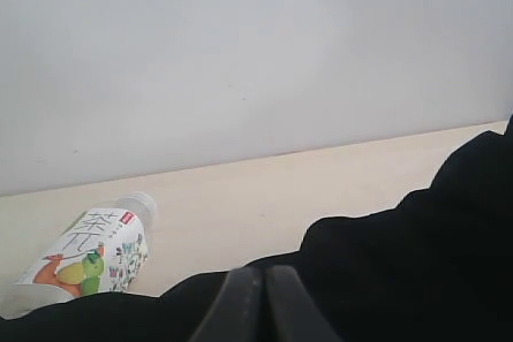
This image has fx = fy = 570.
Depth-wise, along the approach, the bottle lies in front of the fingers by 29 centimetres.
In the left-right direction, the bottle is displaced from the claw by 12 centimetres left.
